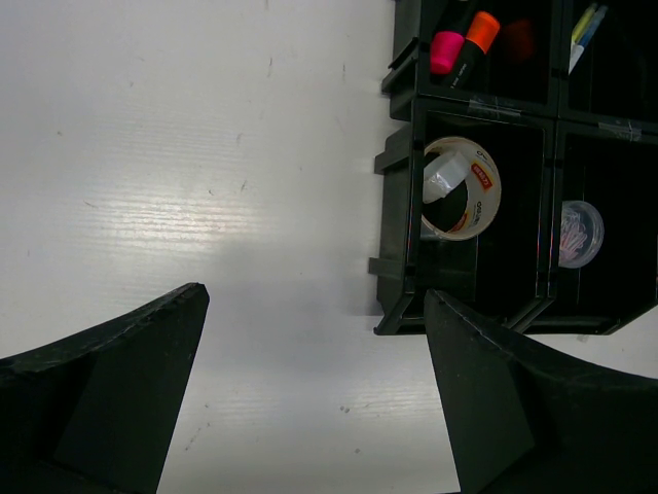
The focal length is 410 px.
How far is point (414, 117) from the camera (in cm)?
28.4
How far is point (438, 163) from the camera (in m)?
0.324
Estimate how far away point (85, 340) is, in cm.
9.2
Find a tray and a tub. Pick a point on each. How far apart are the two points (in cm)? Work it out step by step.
Tray: at (396, 258), depth ≈ 30.6 cm
Tub: at (581, 233), depth ≈ 35.3 cm
Gap in the image plane ≈ 17.3 cm
Depth gap = 35.3 - 30.6 = 4.7 cm
Straight-line distance = √(gap in the image plane² + depth gap²) = √(17.3² + 4.7²) = 17.9 cm
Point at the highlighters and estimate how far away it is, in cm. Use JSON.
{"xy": [467, 47], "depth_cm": 36.0}
